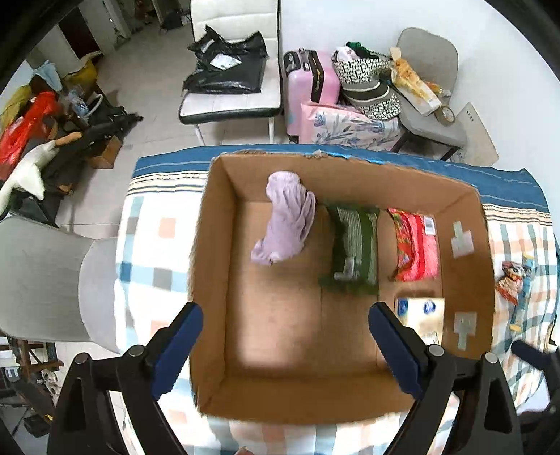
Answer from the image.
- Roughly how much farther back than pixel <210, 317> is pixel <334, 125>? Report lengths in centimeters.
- 67.8cm
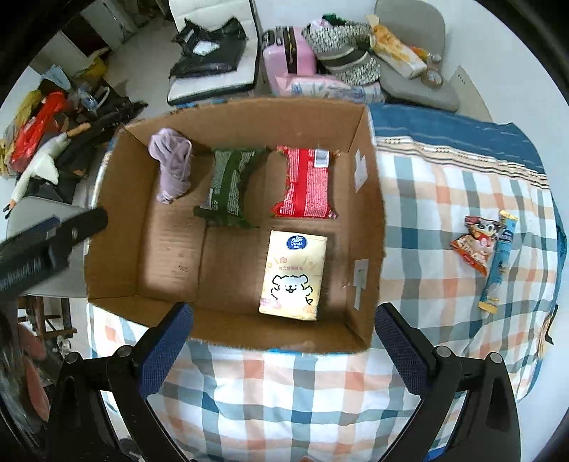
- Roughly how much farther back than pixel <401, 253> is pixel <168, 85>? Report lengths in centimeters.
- 105.0cm
